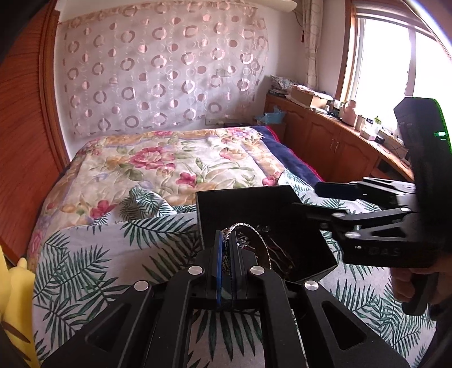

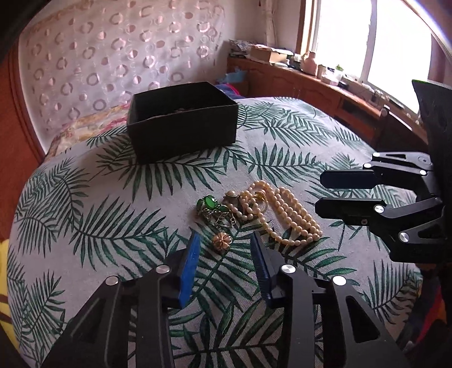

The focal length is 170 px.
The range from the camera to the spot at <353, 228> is 146 mm.
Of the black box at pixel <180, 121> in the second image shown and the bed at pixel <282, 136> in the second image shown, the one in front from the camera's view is the black box.
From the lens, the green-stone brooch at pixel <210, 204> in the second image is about 150 mm away.
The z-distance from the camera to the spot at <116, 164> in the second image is 192 mm.
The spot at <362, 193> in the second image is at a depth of 179 mm.
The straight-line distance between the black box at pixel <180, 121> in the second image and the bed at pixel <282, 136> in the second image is 159 mm.
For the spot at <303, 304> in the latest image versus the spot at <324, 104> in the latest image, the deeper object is the spot at <324, 104> in the latest image.
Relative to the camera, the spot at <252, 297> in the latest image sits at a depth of 107 mm.
